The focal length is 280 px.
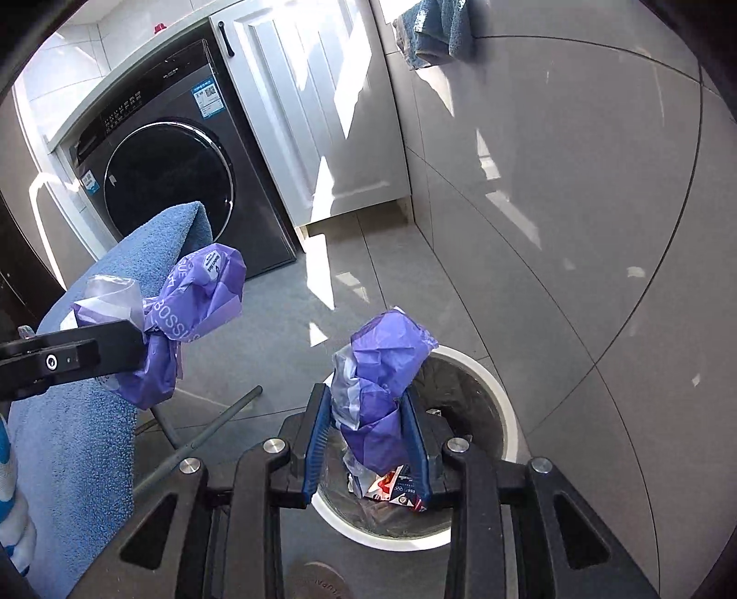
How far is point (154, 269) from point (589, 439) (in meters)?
0.571

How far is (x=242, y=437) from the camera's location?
24.01 inches

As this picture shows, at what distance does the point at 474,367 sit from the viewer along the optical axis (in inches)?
12.45

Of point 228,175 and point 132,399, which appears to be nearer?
point 132,399

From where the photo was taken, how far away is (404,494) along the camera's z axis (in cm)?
34.0

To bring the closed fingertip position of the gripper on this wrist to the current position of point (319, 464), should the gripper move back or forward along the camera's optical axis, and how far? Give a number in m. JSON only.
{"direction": "back", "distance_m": 0.050}

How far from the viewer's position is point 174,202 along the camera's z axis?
66.6 cm

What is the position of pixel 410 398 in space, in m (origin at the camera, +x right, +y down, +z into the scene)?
(0.018, 0.030, 0.105)

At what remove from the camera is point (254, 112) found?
574 mm

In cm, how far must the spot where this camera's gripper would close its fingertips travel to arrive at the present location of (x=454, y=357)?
22.9

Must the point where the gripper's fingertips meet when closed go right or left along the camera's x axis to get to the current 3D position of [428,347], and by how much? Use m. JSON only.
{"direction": "right", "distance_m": 0.025}

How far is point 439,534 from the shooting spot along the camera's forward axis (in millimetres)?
211

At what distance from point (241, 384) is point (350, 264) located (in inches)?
19.51

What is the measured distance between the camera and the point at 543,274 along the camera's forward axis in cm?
30.8

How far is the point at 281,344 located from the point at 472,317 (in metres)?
0.509

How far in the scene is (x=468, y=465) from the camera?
67 mm

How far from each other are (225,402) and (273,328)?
25.7cm

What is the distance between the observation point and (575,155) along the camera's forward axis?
17.1 cm

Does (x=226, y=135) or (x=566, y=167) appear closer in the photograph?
(x=566, y=167)

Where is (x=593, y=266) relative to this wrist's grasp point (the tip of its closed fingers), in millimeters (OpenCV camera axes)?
(224, -90, 78)

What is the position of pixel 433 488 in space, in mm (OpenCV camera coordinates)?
(18, 45, 65)

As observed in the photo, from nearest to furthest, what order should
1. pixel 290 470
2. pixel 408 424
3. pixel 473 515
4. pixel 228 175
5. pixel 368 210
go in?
pixel 473 515, pixel 290 470, pixel 408 424, pixel 228 175, pixel 368 210

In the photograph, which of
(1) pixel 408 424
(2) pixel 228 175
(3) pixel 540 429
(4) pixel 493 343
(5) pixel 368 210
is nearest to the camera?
(1) pixel 408 424

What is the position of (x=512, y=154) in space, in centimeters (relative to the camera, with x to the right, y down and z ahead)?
(18.5, -20.7, 27.2)

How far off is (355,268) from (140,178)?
760mm

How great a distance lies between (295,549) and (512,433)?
487 millimetres
